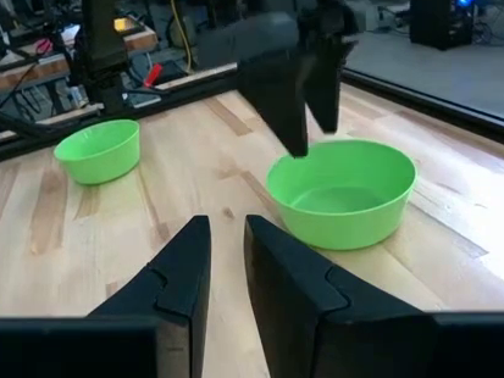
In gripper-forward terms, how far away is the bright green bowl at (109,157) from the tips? About 0.375 m along the axis.
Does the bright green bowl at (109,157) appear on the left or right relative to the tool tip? Pretty sure it's left.
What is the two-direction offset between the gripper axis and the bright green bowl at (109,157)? It's 0.120 m left and 0.107 m down.
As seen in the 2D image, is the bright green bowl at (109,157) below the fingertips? No.
